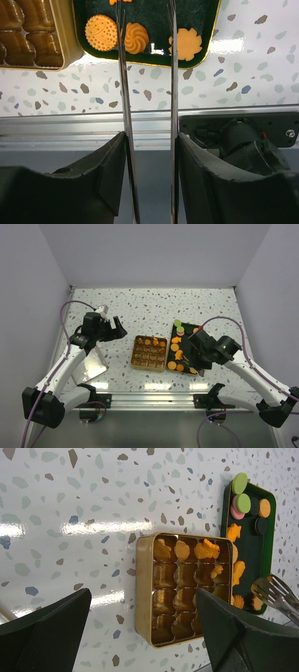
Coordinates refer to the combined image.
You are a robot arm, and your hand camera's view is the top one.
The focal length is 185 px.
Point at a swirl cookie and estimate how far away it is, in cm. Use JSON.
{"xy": [136, 38], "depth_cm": 24.9}
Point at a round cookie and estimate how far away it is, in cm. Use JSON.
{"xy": [100, 32], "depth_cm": 25.2}
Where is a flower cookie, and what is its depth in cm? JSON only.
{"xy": [185, 44], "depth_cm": 24.5}
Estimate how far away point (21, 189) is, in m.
0.036
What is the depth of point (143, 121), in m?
0.341
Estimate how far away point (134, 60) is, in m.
0.265
